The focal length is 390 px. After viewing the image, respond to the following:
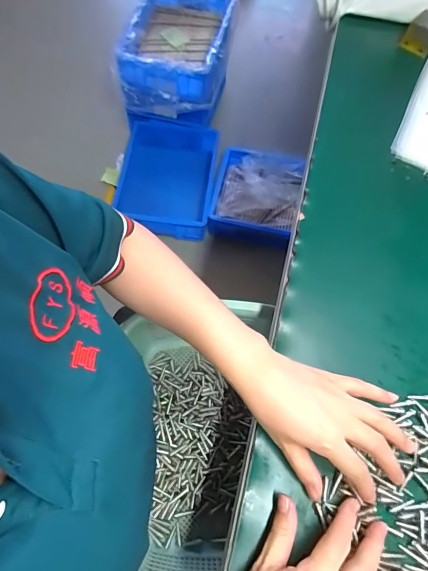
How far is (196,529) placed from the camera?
1.447 ft

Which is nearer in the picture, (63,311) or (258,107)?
(63,311)

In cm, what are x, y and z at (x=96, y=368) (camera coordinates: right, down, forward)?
(-7.6, 5.3, 24.3)

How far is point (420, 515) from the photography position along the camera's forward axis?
0.339m

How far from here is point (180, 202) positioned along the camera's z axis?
1.522m

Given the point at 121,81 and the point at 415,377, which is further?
the point at 121,81

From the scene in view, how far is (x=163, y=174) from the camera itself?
1.463 metres

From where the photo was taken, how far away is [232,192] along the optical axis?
122.8cm

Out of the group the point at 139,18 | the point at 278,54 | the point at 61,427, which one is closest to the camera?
the point at 61,427

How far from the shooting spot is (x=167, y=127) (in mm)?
1303

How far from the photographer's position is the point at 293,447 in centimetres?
32.9

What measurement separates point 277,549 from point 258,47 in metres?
1.774

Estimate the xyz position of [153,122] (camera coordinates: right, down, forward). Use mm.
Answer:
(-207, -544, 1295)

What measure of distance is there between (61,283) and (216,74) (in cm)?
115.6

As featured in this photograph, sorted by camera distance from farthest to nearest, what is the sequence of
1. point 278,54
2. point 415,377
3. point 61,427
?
point 278,54, point 415,377, point 61,427

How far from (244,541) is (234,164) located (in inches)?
44.57

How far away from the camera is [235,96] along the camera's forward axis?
1.754 metres

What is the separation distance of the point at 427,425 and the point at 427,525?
0.084m

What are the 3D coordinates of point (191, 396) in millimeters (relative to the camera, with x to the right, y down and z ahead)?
(-30, 142, 489)

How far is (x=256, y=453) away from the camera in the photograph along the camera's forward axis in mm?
352

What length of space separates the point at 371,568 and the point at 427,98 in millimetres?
541

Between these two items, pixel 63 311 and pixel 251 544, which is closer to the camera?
pixel 63 311
